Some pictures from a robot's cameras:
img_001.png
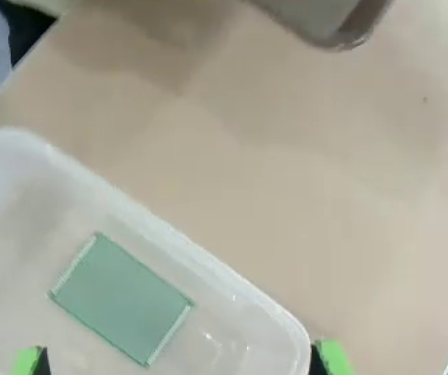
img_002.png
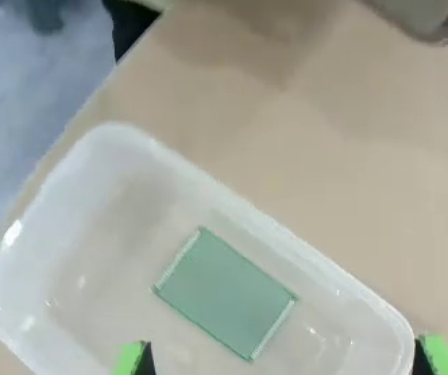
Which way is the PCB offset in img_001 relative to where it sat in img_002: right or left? left
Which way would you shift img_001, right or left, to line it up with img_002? right
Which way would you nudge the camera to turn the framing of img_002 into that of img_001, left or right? right
